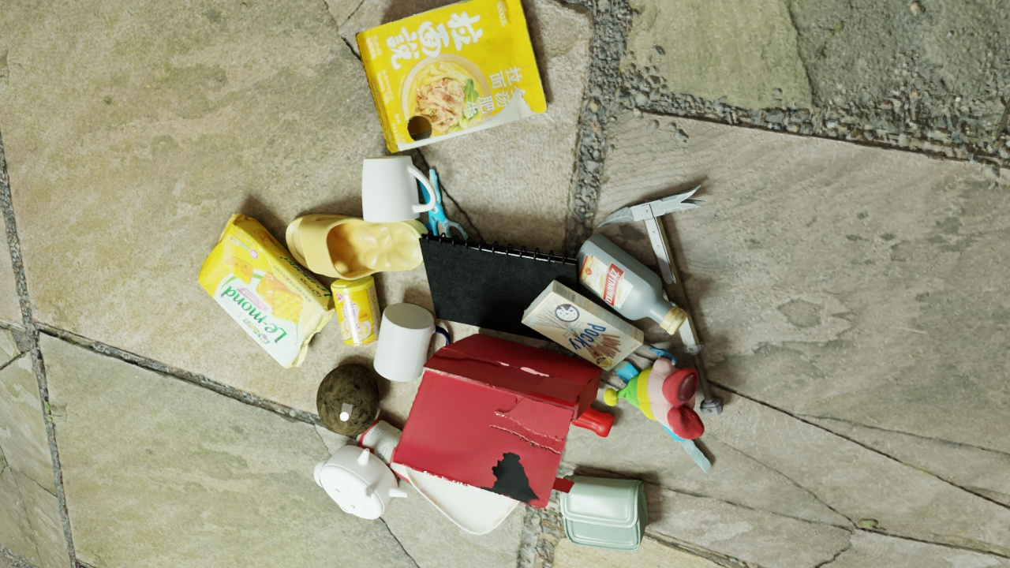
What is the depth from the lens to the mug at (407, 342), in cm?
113.3
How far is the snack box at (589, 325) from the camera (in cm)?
99.7
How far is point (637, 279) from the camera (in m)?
0.935
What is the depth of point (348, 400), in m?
1.172
